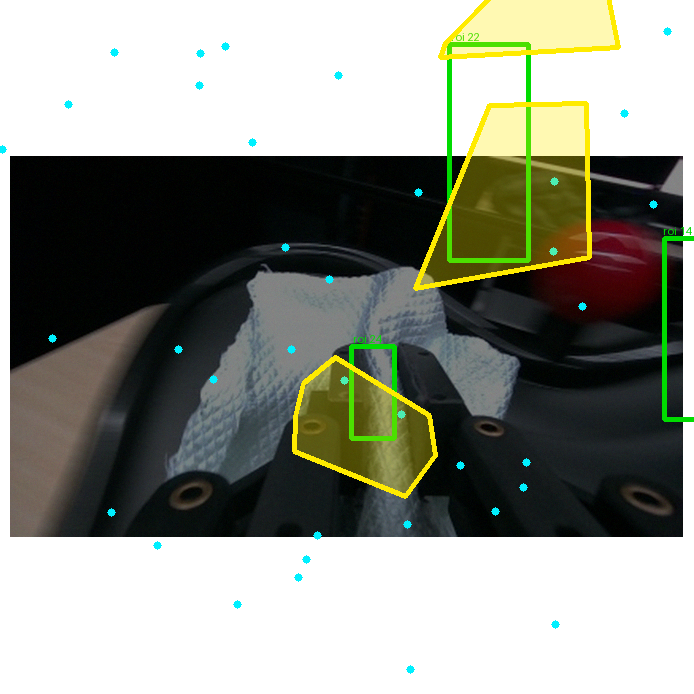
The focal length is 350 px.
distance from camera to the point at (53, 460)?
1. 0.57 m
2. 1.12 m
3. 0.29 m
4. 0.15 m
3. 0.29 m
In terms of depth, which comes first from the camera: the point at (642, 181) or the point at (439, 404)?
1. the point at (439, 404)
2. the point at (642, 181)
1. the point at (439, 404)
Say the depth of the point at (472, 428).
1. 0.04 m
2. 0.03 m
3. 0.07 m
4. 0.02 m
3. 0.07 m
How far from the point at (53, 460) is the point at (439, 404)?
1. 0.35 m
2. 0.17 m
1. 0.35 m
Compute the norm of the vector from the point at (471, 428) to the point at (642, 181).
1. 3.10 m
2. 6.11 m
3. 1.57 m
3. 1.57 m
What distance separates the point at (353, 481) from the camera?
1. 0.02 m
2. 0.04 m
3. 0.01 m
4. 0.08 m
4. 0.08 m
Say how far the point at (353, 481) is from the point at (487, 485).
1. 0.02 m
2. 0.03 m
2. 0.03 m
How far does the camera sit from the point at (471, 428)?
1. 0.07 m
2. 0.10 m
1. 0.07 m
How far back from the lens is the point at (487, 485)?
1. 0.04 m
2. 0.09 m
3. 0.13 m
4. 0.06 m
4. 0.06 m
